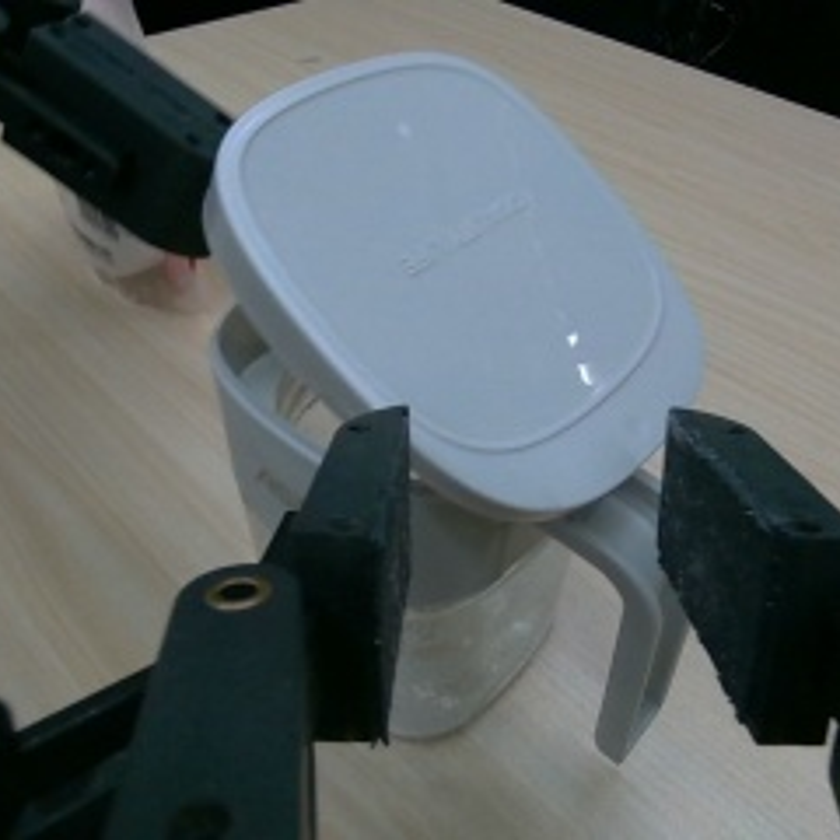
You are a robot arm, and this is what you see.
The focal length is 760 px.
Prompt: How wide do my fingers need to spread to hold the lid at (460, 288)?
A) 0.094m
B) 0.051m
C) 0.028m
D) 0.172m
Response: A

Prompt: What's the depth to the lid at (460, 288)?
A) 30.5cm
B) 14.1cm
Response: B

